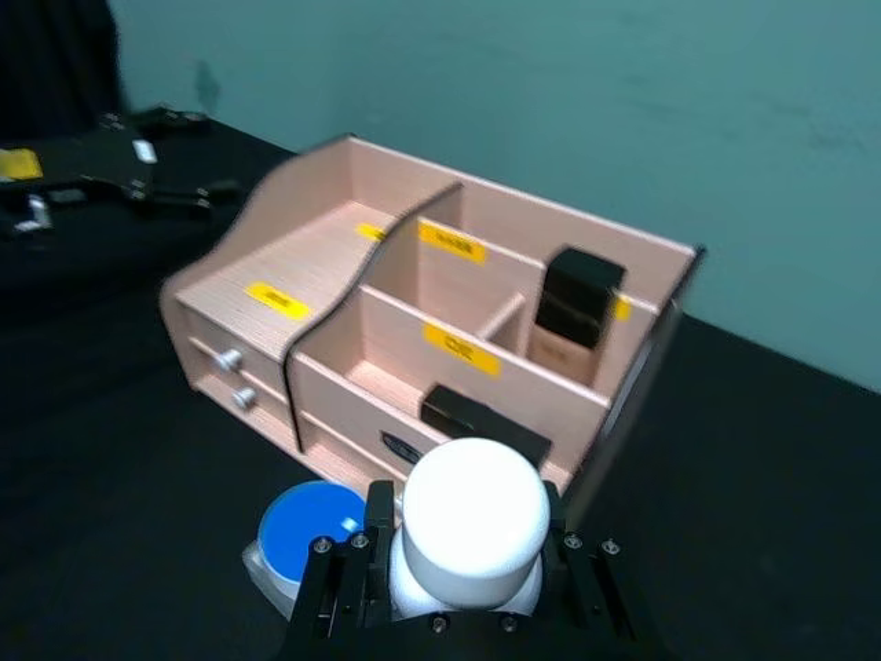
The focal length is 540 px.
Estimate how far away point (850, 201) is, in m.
0.391
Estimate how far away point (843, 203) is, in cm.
39.3
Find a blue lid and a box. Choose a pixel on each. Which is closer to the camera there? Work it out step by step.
Blue lid: pixel (310, 510), depth ≈ 26.6 cm
Box: pixel (375, 278), depth ≈ 33.6 cm
Depths: 26.6 < 33.6
Closer: blue lid
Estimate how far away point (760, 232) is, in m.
0.438
